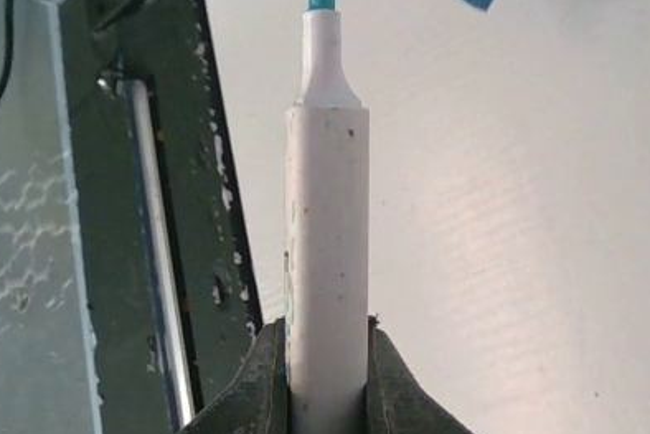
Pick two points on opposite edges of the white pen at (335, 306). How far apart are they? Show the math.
True size ≈ 1.1 cm
Endpoints: (287, 306), (367, 306)
Apparent size = 367 − 287 = 80 px
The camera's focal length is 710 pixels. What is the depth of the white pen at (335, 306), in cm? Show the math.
Distance = focal length × true size / apparent size = 710 × 1.1 / 80 = 9.8 cm
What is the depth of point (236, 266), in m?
0.330
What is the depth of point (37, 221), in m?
0.441
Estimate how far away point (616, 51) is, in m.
0.229
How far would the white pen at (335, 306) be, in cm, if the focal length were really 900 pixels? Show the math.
Distance = focal length × true size / apparent size = 900 × 1.1 / 80 = 12.4 cm
